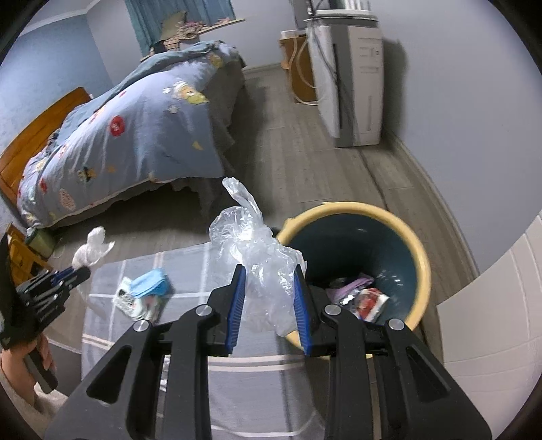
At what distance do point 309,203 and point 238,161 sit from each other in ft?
1.46

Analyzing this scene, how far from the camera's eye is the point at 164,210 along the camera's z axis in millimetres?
875

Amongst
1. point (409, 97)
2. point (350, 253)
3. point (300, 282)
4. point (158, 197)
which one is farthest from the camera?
point (158, 197)

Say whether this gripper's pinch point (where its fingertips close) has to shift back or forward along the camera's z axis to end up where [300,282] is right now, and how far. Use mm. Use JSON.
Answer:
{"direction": "back", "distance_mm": 31}

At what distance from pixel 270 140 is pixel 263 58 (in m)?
2.25

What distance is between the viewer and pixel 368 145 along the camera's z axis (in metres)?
0.86

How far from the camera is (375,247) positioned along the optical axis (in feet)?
1.23

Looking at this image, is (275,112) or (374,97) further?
(275,112)

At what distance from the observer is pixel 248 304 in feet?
0.41

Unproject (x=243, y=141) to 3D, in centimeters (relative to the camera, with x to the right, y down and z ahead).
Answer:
(-13.6, -44.4, 109.1)

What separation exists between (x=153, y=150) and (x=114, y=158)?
22.8cm

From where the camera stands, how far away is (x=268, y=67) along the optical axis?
237.5 cm

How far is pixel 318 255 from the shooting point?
42.3 centimetres

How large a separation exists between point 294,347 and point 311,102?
1.46 m

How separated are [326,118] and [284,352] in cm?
103.1

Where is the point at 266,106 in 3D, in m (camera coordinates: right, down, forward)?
(-0.011, -0.848, 1.370)

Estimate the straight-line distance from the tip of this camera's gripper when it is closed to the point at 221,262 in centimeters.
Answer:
3.9

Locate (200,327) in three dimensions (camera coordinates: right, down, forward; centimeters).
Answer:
(-2.5, 3.9, 6.8)

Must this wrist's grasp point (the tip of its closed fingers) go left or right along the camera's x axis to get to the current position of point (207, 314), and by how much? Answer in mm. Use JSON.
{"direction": "left", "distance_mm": 25}

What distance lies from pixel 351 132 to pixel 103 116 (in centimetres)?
104.7

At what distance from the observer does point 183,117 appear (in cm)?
52.3

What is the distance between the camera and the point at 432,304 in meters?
0.41

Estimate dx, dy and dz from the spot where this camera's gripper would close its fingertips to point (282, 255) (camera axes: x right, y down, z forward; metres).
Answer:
(0.008, -0.016, 0.000)

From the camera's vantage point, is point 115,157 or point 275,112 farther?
point 275,112

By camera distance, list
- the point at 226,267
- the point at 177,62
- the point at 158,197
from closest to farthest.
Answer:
1. the point at 226,267
2. the point at 177,62
3. the point at 158,197

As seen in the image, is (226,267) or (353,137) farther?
(353,137)

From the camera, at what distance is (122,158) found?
60.1 cm
